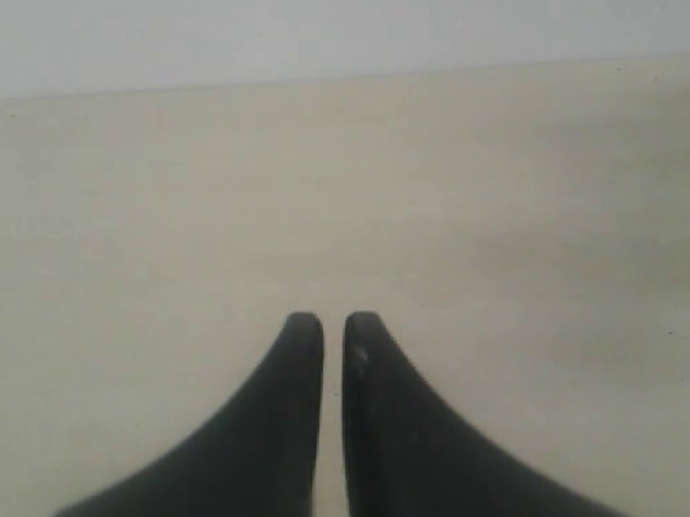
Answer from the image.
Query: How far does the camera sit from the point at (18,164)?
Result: about 56.6 cm
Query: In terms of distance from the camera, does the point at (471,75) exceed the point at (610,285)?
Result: yes
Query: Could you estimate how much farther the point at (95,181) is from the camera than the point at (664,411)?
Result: about 22.0 cm
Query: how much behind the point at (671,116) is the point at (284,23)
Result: about 9.2 cm
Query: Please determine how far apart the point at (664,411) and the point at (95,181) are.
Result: about 42.8 cm
